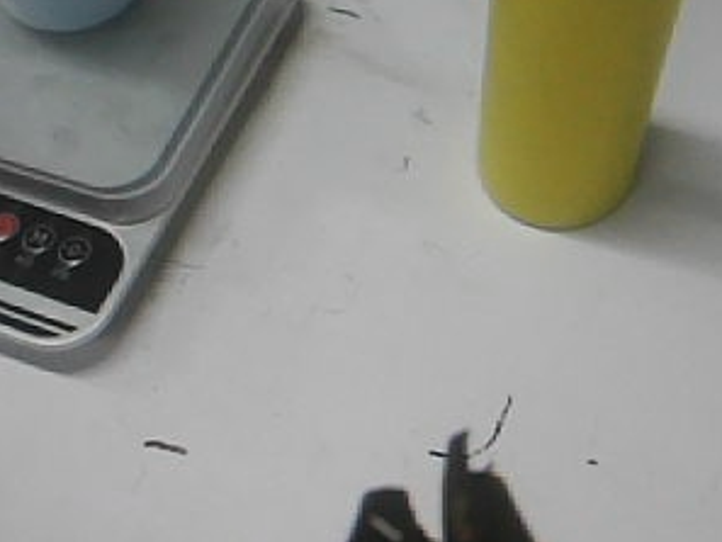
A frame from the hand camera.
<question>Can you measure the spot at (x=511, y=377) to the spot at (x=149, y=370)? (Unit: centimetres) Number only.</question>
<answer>13.0</answer>
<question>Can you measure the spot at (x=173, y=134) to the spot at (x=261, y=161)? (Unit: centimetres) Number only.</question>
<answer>4.7</answer>
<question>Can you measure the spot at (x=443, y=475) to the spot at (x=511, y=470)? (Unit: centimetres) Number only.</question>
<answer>2.3</answer>
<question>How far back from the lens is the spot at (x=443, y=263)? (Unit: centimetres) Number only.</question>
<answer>45.4</answer>
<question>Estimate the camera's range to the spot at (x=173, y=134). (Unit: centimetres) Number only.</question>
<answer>44.5</answer>
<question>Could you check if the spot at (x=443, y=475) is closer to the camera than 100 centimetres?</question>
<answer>yes</answer>
